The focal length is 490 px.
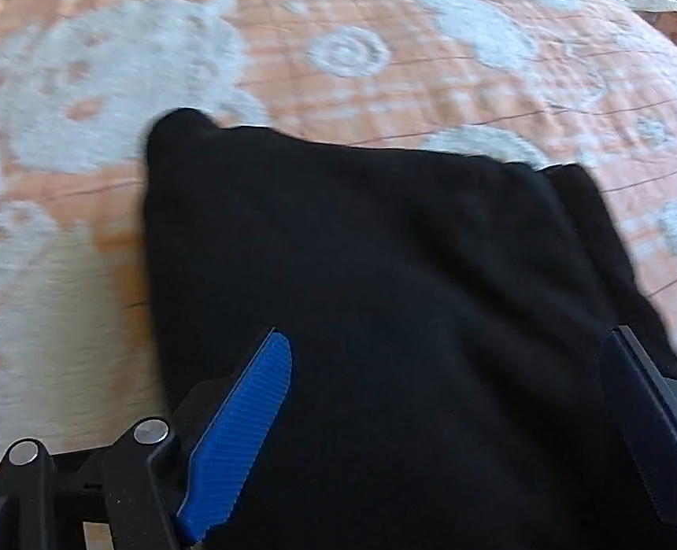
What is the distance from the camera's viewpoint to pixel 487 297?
6.63 inches

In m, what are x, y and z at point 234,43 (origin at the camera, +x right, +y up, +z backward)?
(-0.085, 0.168, -0.330)

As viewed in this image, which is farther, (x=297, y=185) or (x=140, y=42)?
(x=140, y=42)

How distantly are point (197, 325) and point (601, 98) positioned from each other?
0.352 meters

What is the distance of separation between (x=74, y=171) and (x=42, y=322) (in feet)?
0.314

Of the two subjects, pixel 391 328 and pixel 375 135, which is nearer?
pixel 391 328

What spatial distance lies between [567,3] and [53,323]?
21.67 inches

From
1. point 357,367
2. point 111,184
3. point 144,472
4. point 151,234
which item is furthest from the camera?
point 111,184

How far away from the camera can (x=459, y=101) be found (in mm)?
310

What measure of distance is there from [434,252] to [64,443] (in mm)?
178

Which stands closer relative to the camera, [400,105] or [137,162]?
[137,162]

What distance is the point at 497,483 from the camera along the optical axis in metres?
0.131

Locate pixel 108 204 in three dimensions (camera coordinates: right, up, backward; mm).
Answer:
(-128, 34, -243)

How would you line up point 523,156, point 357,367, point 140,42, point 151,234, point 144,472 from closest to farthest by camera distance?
point 144,472, point 357,367, point 151,234, point 523,156, point 140,42

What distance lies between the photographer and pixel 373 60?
330 millimetres

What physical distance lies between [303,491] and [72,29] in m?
0.394

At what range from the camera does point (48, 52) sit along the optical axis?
313 mm

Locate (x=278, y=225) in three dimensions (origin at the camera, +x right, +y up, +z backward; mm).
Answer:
(-23, 18, -180)

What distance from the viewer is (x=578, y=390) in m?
0.143

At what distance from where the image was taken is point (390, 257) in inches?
6.96

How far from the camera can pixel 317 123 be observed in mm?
288

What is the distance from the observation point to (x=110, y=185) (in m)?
0.251

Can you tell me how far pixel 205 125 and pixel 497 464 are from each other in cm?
18.3
